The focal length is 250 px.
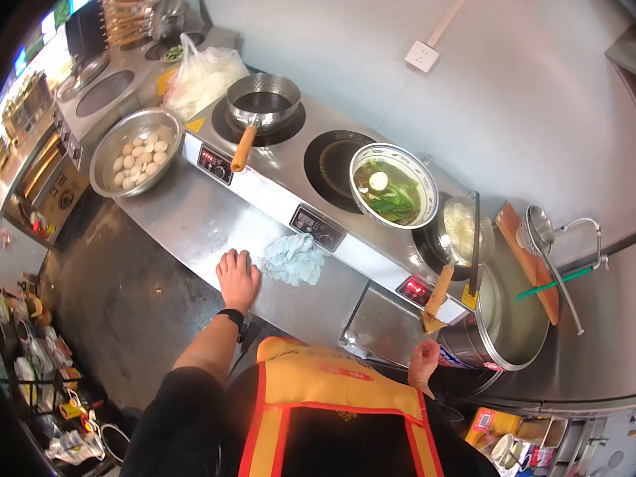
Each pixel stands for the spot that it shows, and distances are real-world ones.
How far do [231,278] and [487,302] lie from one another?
1.25 metres

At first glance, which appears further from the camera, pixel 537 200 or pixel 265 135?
pixel 537 200

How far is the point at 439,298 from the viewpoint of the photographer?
0.47 metres

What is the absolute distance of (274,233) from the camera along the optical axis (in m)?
0.67

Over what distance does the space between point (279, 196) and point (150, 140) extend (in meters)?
0.53

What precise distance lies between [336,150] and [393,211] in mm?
252

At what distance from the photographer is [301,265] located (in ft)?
2.09

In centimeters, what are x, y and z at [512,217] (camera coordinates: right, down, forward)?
(84.6, -9.4, 81.8)

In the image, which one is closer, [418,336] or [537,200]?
[418,336]

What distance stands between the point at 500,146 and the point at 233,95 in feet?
3.37

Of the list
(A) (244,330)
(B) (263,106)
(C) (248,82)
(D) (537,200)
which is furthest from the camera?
(D) (537,200)

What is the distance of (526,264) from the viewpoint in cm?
79.0

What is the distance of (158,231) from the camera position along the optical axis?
0.60 meters

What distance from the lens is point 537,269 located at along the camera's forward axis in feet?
2.63

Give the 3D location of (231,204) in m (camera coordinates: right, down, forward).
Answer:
(-0.258, -0.099, 0.688)

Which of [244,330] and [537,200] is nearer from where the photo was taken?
[244,330]

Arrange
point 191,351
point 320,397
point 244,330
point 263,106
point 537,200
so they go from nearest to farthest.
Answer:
point 320,397 → point 191,351 → point 244,330 → point 263,106 → point 537,200

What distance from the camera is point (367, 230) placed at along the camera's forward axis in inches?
24.61

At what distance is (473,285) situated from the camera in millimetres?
508

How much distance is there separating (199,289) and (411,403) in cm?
130.6

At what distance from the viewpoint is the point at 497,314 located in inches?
42.78

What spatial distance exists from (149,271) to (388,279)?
1410mm

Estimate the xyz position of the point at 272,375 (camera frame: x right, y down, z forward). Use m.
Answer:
(-0.061, 0.169, 0.267)
